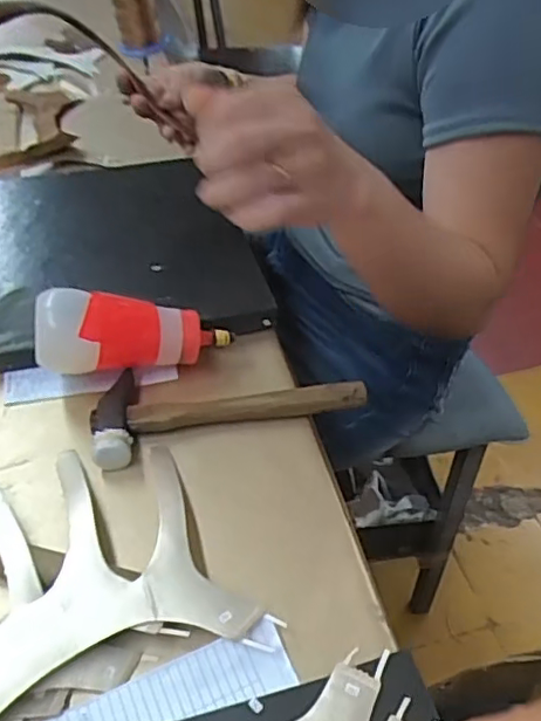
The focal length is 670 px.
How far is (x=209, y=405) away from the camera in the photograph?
20.93 inches

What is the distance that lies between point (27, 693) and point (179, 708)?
0.086m

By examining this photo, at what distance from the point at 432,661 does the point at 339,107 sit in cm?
88.4

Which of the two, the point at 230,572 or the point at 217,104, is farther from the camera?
the point at 230,572

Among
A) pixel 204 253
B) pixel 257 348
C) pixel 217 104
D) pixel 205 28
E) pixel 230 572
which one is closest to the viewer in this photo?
pixel 217 104

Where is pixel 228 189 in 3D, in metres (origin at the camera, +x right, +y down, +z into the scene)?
(-0.021, -0.089, 0.363)

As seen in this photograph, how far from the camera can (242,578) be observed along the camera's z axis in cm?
42.8

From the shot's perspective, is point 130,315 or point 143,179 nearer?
point 130,315

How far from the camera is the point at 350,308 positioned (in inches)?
27.95

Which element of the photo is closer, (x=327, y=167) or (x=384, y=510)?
(x=327, y=167)

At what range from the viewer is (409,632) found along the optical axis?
1.115m

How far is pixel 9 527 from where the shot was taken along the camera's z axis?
1.461 feet

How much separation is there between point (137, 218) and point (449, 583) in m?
0.868

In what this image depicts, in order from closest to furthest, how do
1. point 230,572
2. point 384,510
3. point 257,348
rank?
point 230,572 < point 257,348 < point 384,510

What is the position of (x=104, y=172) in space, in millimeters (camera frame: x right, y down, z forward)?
(-189, -212, 800)

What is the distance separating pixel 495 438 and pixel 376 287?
0.401m

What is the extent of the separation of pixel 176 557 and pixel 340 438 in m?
0.333

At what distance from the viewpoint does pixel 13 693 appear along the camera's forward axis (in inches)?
14.11

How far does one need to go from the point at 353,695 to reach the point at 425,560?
0.736 metres

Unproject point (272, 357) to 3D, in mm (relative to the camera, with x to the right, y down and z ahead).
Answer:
(2, -2, 595)

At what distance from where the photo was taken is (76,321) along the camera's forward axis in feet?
1.716

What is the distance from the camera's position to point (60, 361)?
53.4 centimetres

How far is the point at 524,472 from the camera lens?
4.680 feet
